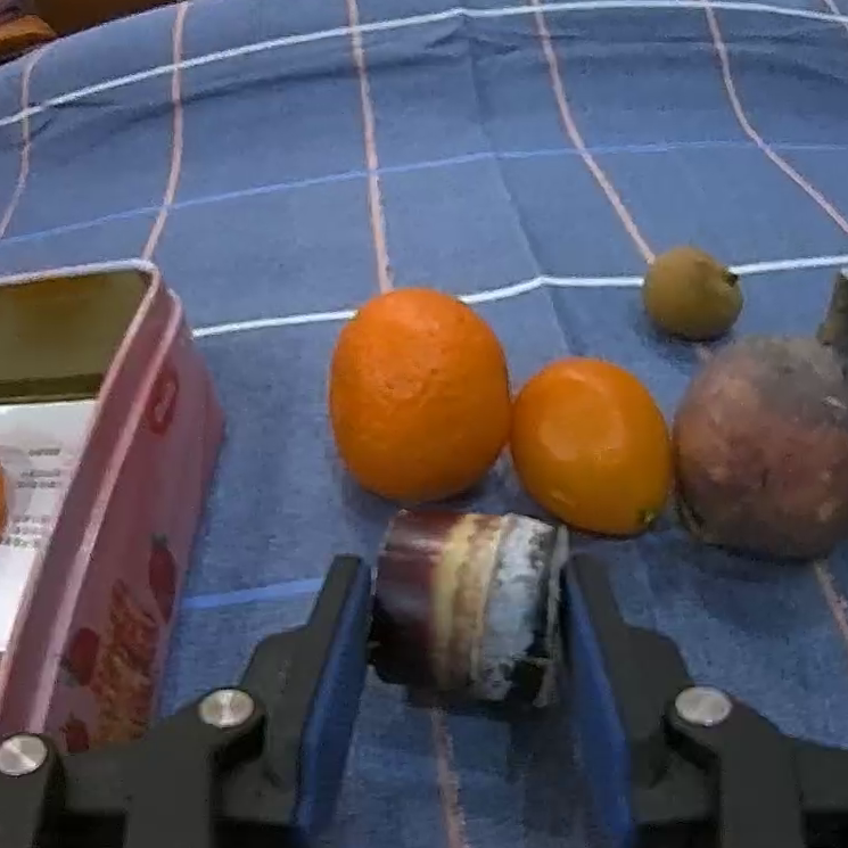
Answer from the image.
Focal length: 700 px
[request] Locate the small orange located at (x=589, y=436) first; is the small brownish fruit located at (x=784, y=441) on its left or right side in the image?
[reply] right
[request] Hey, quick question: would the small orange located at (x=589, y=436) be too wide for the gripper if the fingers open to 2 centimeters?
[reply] yes
